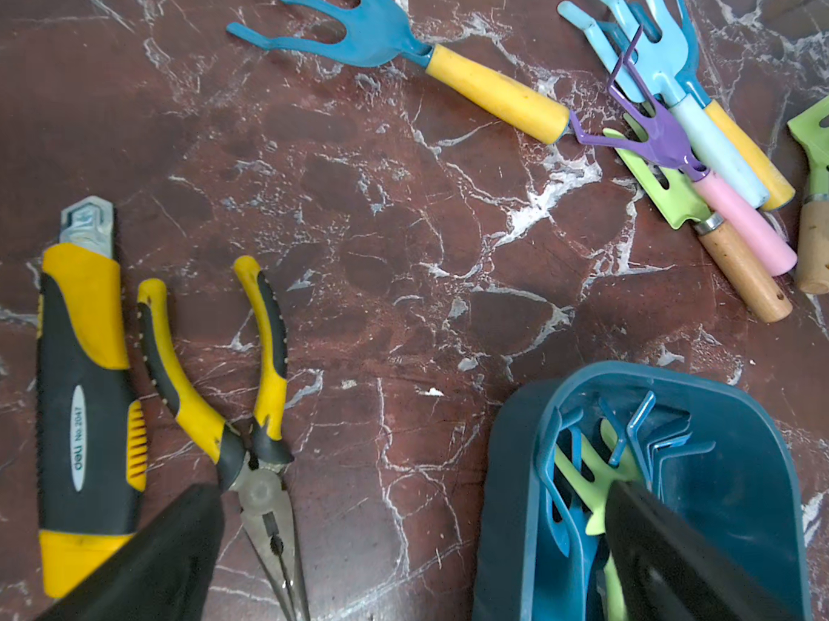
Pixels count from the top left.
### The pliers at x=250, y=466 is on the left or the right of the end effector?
left

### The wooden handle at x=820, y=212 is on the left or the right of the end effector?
right

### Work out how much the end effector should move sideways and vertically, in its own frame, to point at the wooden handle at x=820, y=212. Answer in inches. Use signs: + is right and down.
(13.9, 1.2)

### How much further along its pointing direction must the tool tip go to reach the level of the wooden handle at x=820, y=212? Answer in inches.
10.8

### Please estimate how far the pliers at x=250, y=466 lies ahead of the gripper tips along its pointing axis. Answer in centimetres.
6.7

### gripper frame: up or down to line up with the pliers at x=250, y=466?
down

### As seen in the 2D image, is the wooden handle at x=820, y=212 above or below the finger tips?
above

